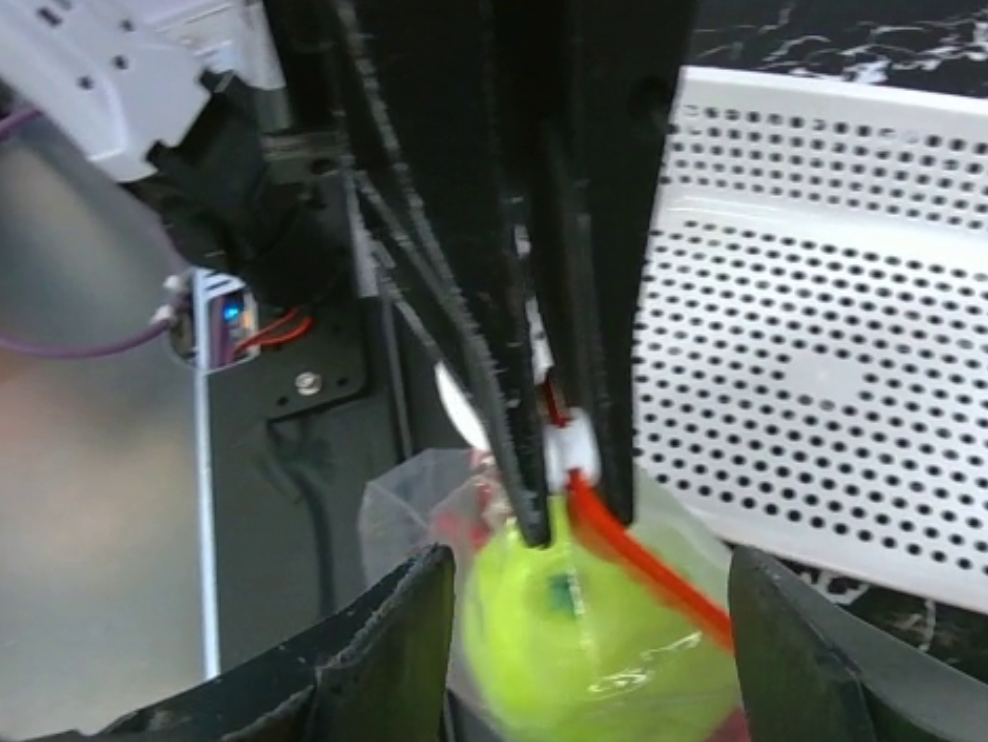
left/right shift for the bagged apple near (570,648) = 0.4cm to the left
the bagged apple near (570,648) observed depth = 17.8cm
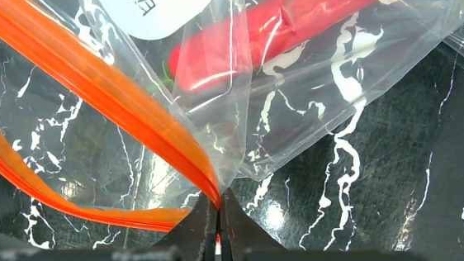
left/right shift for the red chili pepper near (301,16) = 4.8cm to the right
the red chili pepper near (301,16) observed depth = 18.5cm
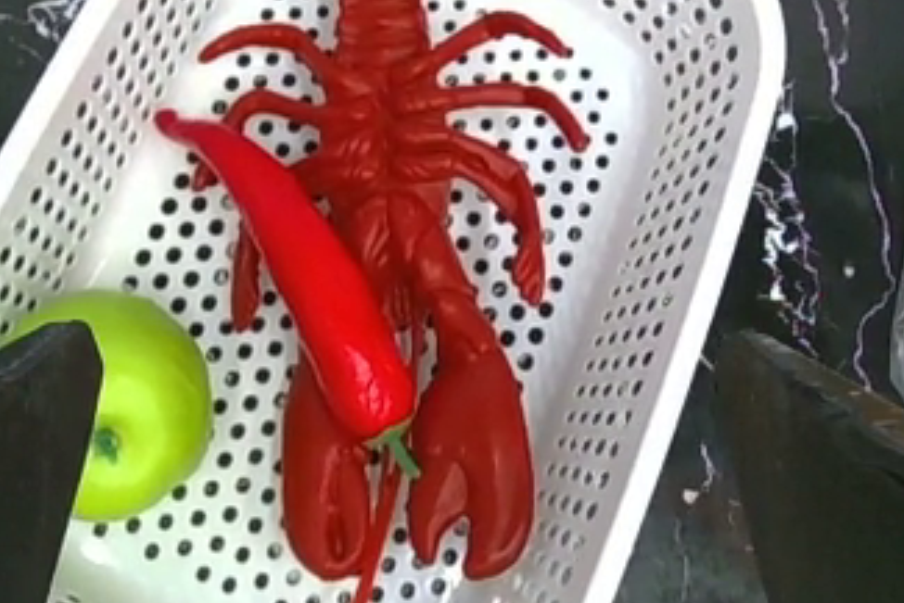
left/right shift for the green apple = 9.5cm to the left
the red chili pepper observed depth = 38.8cm
